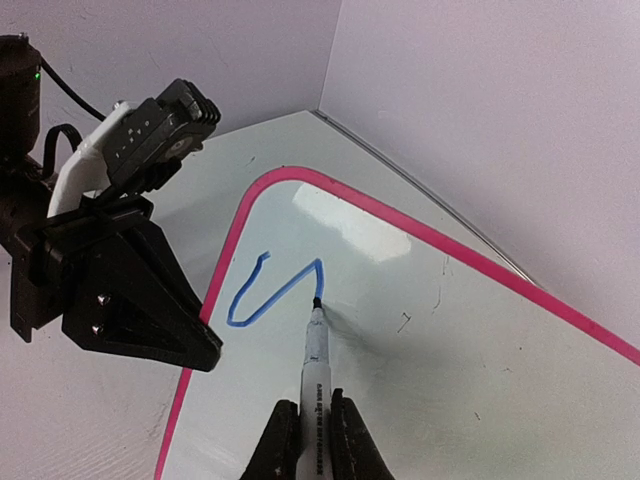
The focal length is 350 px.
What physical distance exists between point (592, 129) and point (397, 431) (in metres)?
0.46

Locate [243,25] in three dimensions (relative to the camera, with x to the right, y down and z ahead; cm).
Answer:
(-11.1, -34.4, 47.2)

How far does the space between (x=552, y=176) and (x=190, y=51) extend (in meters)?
0.57

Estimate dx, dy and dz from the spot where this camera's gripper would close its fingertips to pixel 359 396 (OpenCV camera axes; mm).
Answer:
(18, 18, 46)

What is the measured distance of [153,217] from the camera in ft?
1.42

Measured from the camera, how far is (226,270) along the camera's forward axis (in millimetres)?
151

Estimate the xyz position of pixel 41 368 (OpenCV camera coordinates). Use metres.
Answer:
(-0.284, 0.134, 0.266)

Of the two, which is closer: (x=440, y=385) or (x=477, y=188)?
(x=440, y=385)

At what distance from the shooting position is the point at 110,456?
0.766ft

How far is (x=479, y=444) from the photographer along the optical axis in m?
0.12

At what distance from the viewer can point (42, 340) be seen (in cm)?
28.5

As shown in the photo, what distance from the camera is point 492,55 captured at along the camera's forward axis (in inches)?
15.94

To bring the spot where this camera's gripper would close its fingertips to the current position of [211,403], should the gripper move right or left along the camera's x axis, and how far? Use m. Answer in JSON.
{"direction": "left", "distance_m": 0.057}

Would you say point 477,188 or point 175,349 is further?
point 477,188

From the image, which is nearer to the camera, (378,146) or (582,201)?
(582,201)

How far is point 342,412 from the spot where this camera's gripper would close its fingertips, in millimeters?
15

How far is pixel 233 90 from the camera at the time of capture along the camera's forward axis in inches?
21.89

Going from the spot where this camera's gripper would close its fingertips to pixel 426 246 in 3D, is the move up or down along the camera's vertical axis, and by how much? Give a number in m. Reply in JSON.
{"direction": "up", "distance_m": 0.049}

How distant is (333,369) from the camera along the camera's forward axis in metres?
0.14

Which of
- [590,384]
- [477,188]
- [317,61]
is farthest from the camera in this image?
[317,61]

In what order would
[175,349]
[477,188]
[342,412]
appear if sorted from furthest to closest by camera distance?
[477,188] → [175,349] → [342,412]

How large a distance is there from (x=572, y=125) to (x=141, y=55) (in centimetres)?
60.5

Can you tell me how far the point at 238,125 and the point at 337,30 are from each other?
0.902ft

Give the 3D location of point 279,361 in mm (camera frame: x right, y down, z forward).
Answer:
(-15, 55, 150)

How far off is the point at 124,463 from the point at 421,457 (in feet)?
0.86

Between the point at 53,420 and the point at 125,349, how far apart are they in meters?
0.21

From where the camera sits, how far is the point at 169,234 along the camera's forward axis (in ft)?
1.37
